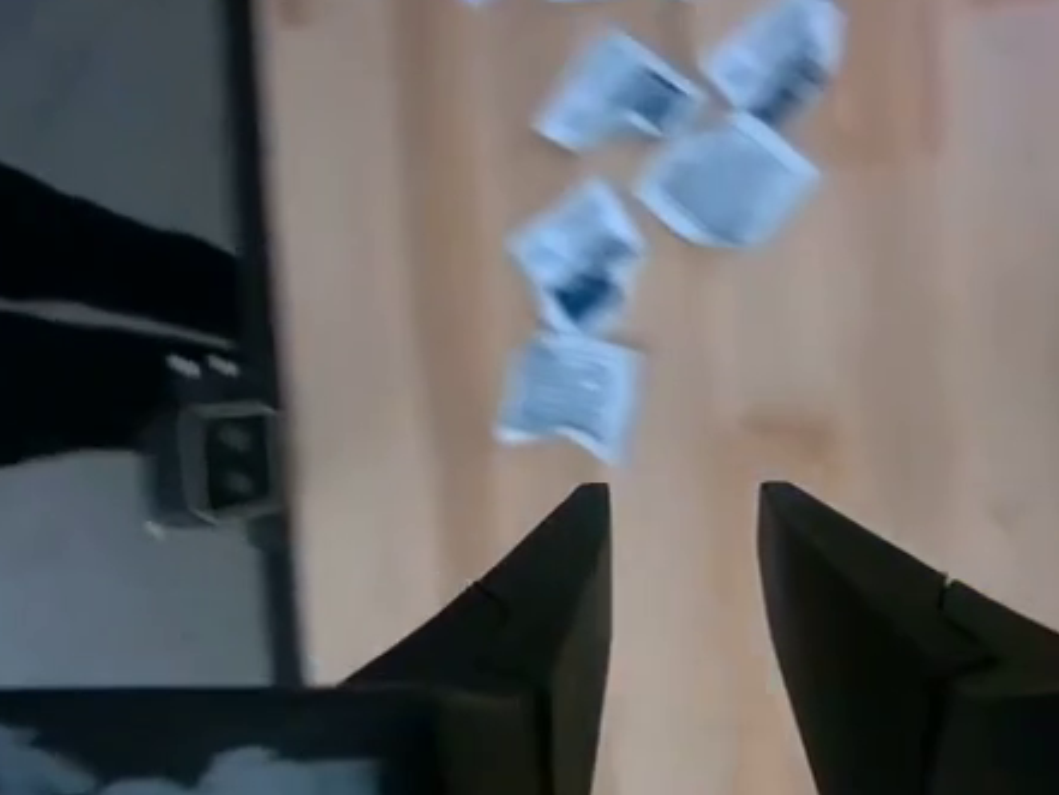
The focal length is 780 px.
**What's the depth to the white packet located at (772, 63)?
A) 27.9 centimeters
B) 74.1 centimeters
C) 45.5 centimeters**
A

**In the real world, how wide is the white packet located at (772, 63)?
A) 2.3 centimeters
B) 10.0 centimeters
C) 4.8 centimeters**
C

